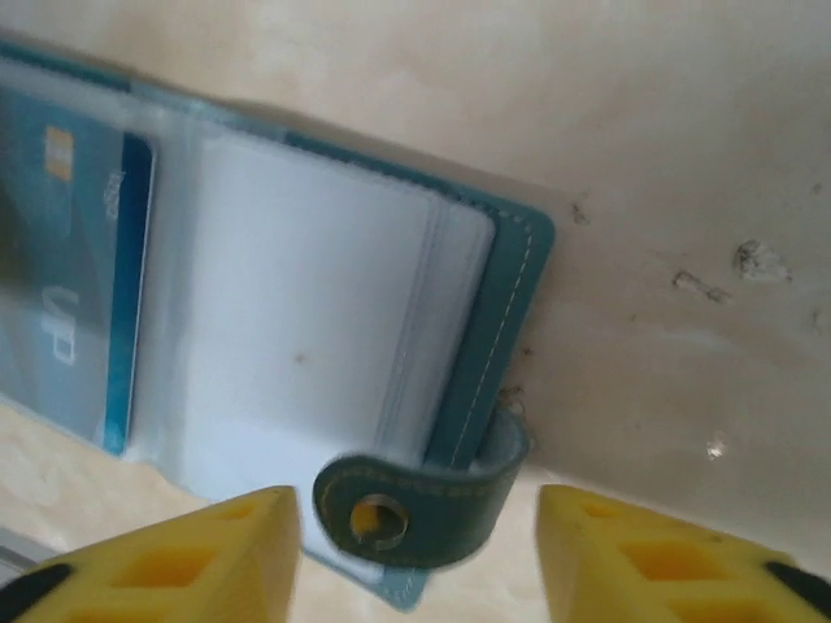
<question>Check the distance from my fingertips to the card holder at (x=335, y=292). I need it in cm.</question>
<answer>4.7 centimeters</answer>
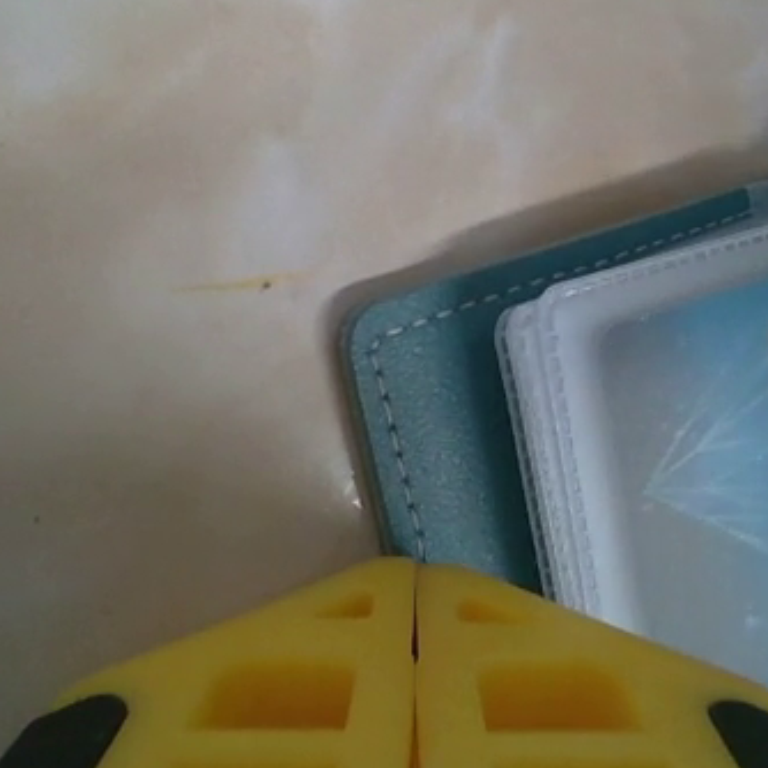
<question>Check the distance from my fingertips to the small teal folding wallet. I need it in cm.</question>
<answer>2.5 centimeters</answer>
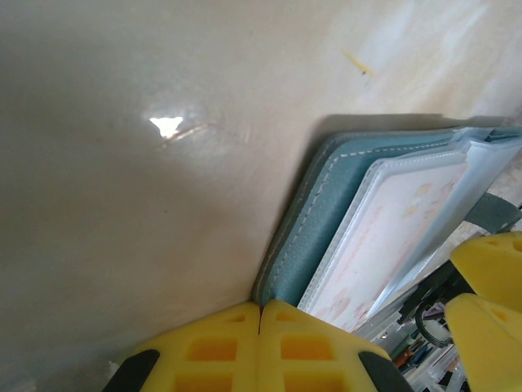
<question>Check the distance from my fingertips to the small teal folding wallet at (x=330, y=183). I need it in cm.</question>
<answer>4.9 centimeters</answer>
